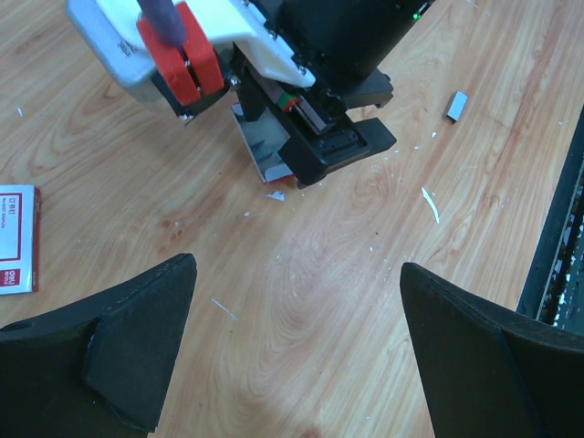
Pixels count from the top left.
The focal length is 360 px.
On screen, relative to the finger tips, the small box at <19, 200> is higher.
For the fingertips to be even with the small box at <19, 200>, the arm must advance 6.7 cm.
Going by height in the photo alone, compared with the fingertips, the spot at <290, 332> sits lower.
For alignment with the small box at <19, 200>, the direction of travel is left.
